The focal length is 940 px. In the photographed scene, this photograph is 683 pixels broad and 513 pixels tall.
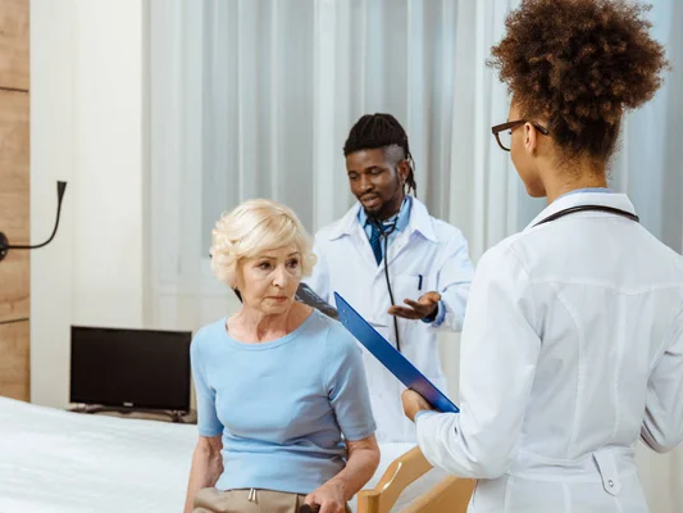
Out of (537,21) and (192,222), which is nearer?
(537,21)

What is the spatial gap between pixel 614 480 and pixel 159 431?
1.75 meters

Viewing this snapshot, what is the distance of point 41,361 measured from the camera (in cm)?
363

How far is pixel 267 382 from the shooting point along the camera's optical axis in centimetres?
177

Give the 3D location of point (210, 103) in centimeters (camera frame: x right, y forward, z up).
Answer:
(-48, 347, 56)

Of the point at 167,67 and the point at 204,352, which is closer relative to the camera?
the point at 204,352

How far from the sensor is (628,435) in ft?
4.18

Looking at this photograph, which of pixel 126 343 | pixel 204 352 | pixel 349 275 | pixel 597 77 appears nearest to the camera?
pixel 597 77

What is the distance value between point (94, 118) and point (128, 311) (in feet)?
2.43

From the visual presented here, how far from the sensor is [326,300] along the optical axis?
108 inches

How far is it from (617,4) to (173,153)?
8.02ft

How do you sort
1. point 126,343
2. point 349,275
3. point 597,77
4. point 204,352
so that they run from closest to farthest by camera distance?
point 597,77 < point 204,352 < point 349,275 < point 126,343

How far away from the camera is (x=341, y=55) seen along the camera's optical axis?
10.8 feet

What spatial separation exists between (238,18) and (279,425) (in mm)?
2040

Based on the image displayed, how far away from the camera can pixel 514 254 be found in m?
1.20

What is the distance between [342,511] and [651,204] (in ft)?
5.86

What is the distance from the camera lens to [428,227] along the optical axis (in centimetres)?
265

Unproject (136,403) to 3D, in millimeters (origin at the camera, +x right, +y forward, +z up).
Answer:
(-695, 3200, -497)

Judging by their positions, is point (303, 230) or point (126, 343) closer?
point (303, 230)

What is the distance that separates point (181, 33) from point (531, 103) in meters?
2.44

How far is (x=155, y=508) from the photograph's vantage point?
6.84ft

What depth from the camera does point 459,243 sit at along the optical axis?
8.80 feet

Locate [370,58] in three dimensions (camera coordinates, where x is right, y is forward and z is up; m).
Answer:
(0.10, 3.26, 0.69)
